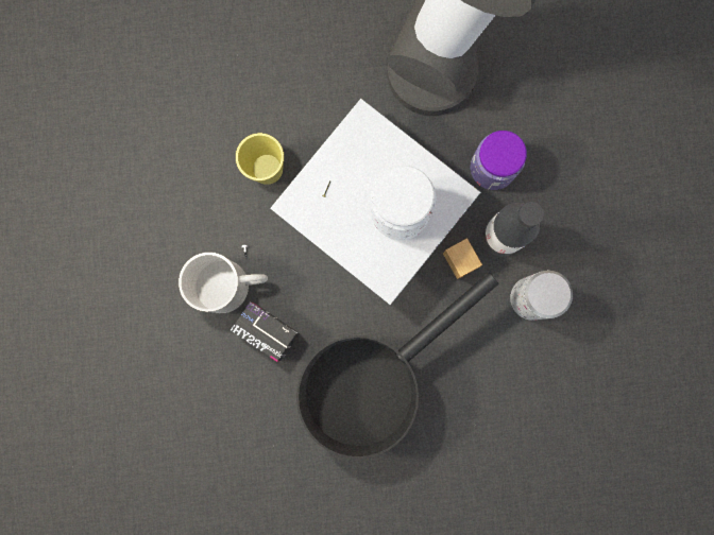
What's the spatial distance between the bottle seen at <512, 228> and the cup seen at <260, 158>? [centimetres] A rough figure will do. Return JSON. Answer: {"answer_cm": 42}
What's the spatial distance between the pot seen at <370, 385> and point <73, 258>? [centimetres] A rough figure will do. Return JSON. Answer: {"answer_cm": 50}
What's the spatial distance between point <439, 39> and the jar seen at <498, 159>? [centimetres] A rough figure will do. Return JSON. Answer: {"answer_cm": 21}
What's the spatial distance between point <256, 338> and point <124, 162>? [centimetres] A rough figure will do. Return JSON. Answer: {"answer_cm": 35}
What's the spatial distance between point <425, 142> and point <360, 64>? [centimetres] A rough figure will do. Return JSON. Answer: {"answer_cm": 16}
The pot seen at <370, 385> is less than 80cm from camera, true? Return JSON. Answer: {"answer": false}
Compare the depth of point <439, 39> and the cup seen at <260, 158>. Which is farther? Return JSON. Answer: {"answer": "cup seen at <260, 158>"}
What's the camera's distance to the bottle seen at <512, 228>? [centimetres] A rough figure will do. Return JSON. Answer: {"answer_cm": 104}
